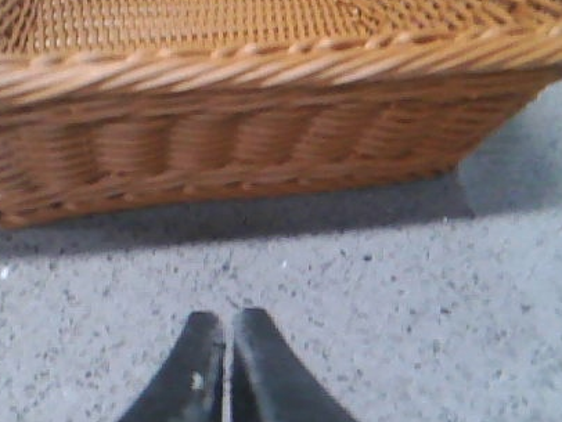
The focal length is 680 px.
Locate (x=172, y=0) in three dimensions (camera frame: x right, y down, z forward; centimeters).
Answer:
(-6.3, -12.2, 38.9)

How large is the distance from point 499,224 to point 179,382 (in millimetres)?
176

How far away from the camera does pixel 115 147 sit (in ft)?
0.665

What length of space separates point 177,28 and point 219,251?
178 millimetres

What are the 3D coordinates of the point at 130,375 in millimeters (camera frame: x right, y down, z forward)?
(-39, 43, 176)

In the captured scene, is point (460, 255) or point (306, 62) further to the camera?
point (460, 255)

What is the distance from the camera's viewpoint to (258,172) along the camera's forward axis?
22.9cm

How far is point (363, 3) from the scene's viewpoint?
36.1 cm

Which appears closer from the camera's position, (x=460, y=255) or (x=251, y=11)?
(x=460, y=255)

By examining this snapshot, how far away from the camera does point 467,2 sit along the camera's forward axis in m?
0.285

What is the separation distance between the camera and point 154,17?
368 mm

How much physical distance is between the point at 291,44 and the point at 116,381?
10.1 cm

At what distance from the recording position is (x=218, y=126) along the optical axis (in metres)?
0.202

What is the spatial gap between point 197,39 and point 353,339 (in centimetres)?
20.8

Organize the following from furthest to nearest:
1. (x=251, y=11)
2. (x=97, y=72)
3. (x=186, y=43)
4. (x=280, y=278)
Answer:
1. (x=251, y=11)
2. (x=186, y=43)
3. (x=280, y=278)
4. (x=97, y=72)

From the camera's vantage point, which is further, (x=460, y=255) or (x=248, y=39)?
(x=248, y=39)

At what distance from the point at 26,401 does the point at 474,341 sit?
11.9 cm

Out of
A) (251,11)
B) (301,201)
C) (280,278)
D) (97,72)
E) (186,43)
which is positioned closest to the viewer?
(97,72)

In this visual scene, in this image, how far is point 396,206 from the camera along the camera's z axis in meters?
0.245

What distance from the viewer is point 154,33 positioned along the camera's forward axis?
1.142 feet

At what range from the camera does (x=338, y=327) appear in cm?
19.5

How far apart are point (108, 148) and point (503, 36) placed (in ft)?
0.385

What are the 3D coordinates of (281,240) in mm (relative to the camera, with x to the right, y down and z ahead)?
(0, 10, 227)
